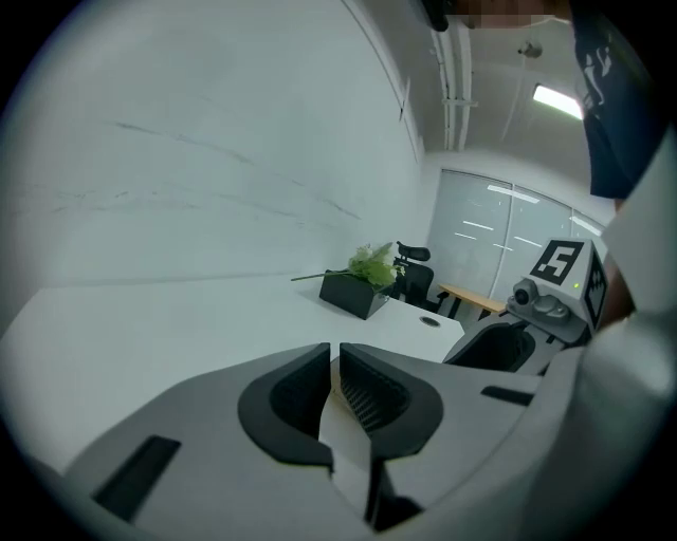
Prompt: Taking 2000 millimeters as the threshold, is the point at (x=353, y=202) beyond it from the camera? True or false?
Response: False.

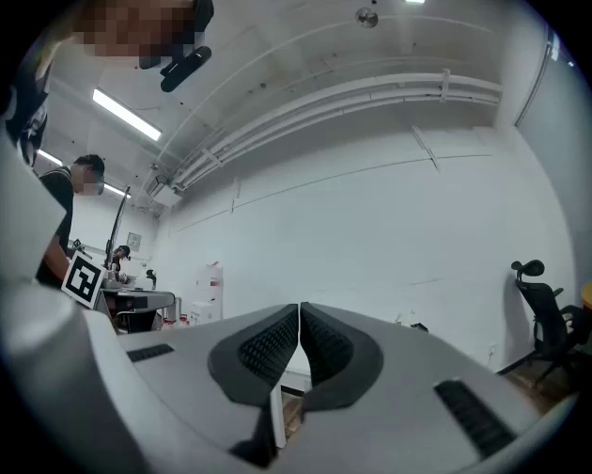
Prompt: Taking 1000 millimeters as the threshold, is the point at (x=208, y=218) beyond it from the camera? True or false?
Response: True.

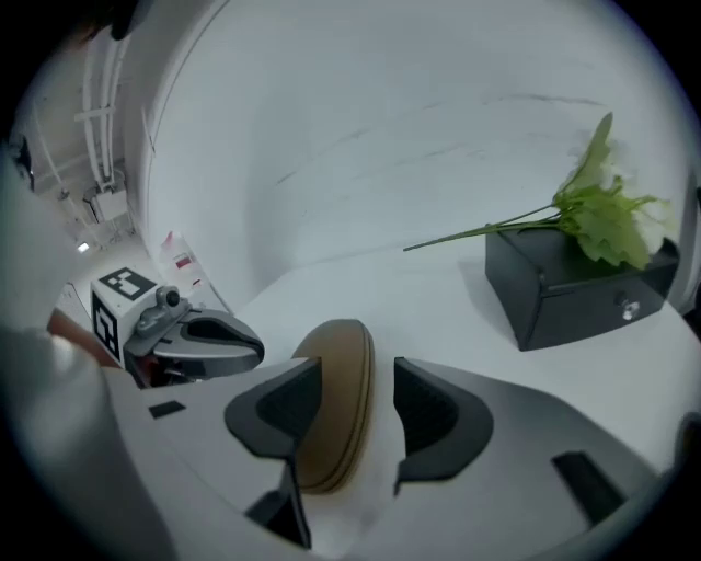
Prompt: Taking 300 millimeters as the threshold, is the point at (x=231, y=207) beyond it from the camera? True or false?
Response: True.

